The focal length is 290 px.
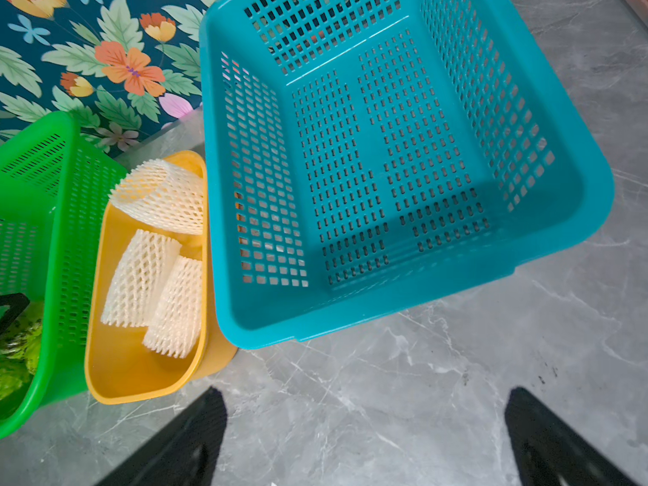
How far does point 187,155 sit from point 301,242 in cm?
16.6

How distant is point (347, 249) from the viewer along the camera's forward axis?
0.995ft

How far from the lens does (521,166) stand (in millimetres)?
193

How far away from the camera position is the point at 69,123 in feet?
1.370

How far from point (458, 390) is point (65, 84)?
23.70 inches

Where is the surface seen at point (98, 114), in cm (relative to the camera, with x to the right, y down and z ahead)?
(-34.0, -18.4, 48.3)

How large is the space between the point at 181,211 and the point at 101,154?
202 mm

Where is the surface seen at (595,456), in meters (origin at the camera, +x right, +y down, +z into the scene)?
(0.062, 0.045, 0.058)

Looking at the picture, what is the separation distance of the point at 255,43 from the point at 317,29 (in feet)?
0.245

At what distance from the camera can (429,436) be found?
0.233 m

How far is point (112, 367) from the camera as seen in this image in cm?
34.7

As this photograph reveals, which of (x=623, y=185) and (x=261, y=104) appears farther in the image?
(x=261, y=104)

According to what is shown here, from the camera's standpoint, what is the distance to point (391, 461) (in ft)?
0.793

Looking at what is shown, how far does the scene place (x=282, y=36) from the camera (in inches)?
13.63

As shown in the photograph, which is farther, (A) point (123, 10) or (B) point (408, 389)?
(A) point (123, 10)

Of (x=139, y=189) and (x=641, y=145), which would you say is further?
(x=139, y=189)

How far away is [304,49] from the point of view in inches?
14.10

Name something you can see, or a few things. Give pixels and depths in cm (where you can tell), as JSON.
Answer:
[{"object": "foam nets", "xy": [139, 275]}, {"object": "blue basket", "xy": [378, 169], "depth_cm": 30.9}, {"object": "yellow tray", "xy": [135, 381], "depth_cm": 34.4}]
